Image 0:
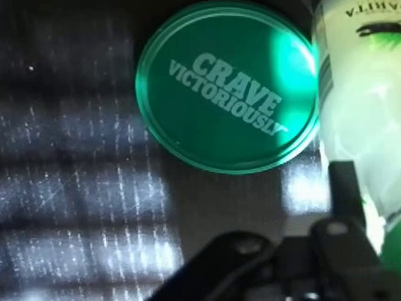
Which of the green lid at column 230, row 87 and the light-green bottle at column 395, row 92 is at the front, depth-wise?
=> The light-green bottle
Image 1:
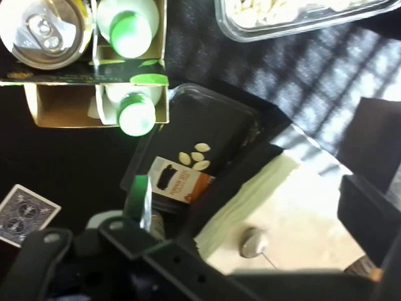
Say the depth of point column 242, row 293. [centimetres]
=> About 7.8 cm
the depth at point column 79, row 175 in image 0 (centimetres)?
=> About 32.8 cm
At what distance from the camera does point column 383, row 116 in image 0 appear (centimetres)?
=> About 16.5 cm
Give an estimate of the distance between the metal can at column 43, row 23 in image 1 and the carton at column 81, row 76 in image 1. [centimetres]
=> About 4.0 cm
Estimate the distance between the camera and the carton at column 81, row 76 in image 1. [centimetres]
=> About 24.3 cm
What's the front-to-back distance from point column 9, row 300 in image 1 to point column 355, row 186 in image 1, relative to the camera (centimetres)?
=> About 6.9 cm
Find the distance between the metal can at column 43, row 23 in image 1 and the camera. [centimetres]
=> About 22.3 cm
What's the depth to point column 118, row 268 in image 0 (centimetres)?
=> About 36.1 cm
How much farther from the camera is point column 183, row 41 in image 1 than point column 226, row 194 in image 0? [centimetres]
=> 7.9 cm
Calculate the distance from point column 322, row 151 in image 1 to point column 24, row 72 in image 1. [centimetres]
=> About 35.0 cm
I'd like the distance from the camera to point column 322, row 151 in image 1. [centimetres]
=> About 46.0 cm
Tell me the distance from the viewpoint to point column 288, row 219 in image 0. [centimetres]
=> About 32.8 cm
